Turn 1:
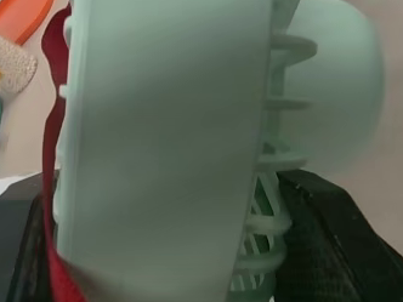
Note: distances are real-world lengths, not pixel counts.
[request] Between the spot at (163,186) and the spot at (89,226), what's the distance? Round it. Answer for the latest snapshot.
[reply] 0.01 m
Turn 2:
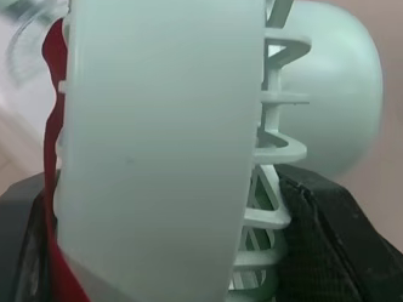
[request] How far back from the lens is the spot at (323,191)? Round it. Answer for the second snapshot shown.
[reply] 0.08 m
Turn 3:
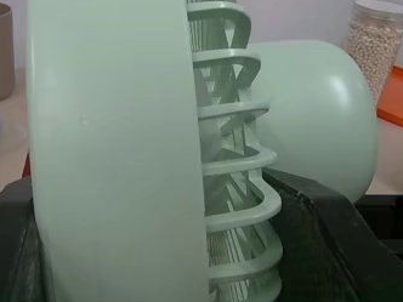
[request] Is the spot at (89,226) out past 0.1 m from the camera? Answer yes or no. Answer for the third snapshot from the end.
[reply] No
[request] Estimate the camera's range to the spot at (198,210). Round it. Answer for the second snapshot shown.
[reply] 0.06 m
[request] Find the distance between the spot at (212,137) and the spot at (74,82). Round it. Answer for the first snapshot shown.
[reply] 0.02 m
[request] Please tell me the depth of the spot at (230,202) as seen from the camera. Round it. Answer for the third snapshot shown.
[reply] 0.08 m
